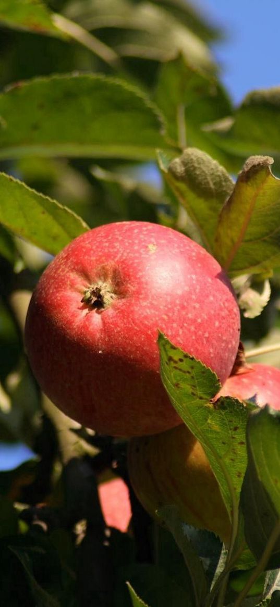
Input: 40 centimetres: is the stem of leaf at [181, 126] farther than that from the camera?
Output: yep
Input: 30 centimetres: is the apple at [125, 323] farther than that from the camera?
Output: yep
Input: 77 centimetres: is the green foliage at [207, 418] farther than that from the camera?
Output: nope
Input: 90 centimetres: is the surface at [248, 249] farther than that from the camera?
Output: nope
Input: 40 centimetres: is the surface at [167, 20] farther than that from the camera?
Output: yep
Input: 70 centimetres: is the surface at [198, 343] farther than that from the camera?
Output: nope
